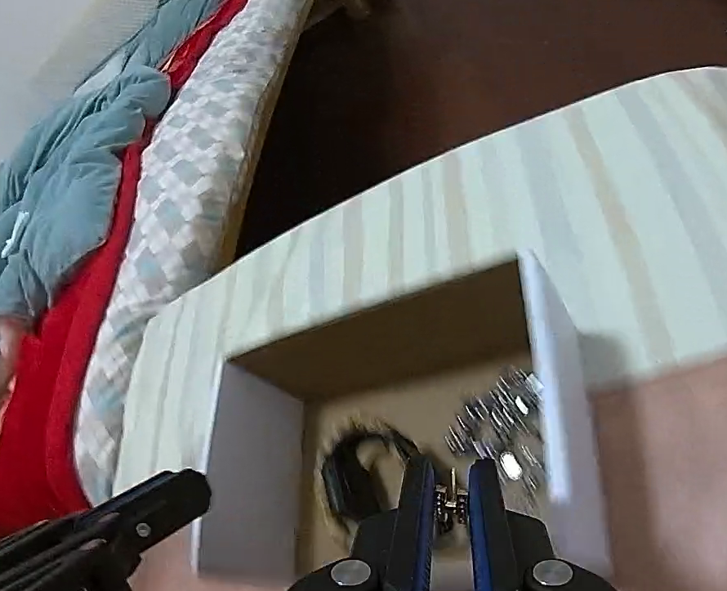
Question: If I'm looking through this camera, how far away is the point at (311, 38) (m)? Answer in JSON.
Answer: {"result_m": 2.233}

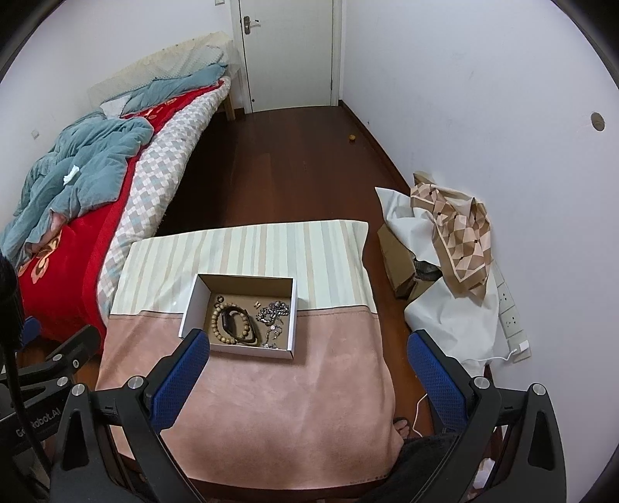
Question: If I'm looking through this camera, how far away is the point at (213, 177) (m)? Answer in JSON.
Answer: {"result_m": 1.402}

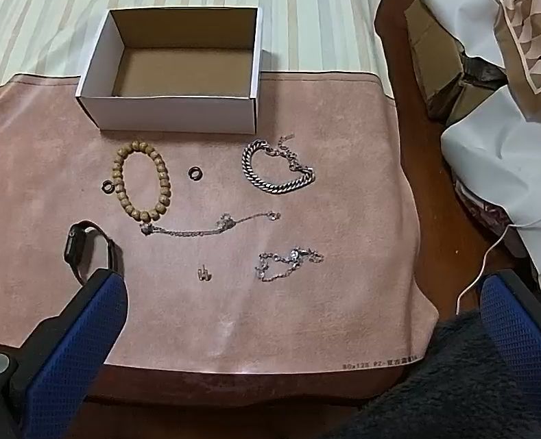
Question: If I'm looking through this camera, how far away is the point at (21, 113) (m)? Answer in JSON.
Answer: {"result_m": 0.450}

